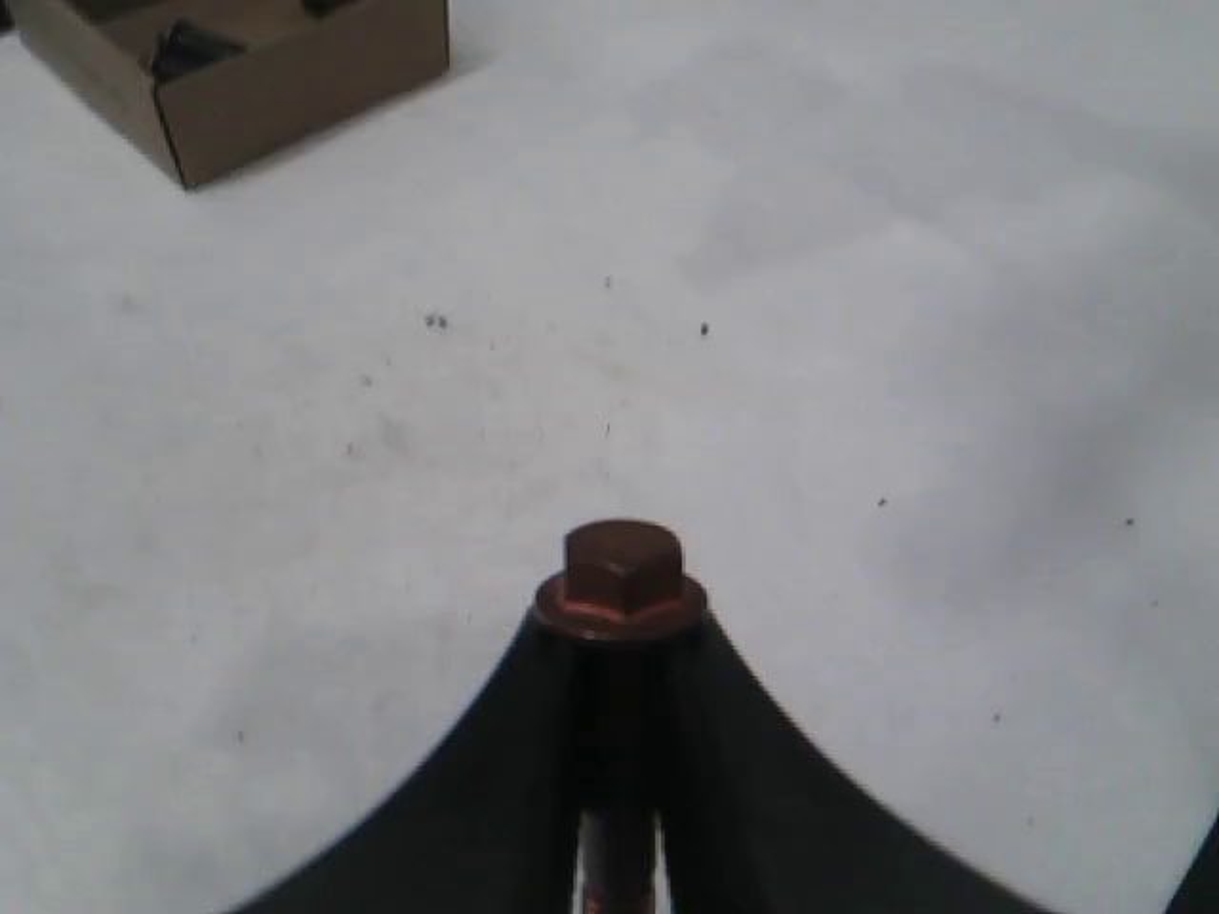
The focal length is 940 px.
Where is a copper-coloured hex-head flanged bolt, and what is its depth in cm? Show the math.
Pixel: (623, 589)
Edge pixels: (620, 520), (620, 640)
Apparent size = 640 − 520 = 120 px
Actual size ≈ 1.4 cm
Distance = focal length × actual size ÷ apparent size = 940 × 1.4 ÷ 120 = 11.0 cm
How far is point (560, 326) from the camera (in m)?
0.372
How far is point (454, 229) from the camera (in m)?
0.404
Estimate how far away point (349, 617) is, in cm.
28.9
